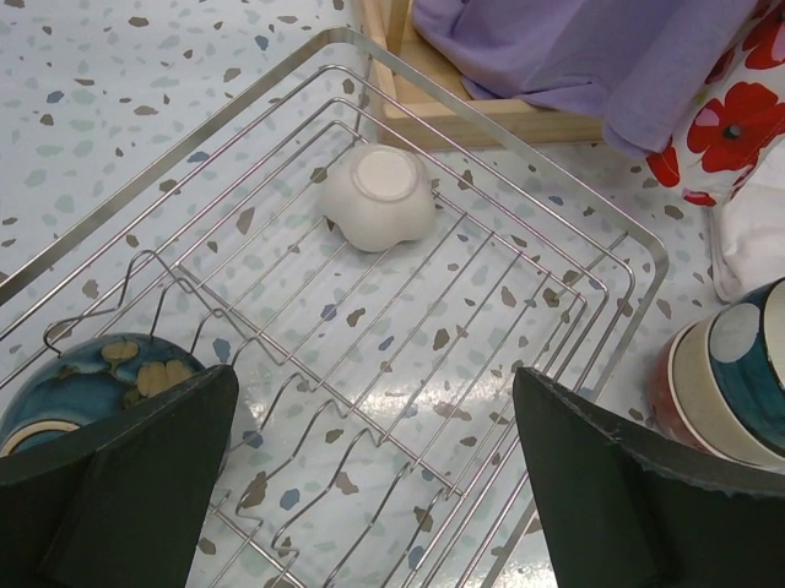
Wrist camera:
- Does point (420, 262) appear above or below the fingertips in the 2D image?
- above
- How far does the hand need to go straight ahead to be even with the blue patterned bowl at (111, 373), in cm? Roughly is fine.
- 6 cm
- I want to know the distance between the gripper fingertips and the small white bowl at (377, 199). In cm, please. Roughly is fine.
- 24 cm
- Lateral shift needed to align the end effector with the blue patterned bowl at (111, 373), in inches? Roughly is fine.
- left by 6 in
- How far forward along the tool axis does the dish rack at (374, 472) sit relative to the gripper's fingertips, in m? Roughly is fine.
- 0.06 m
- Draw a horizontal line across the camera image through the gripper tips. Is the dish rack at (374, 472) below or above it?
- below
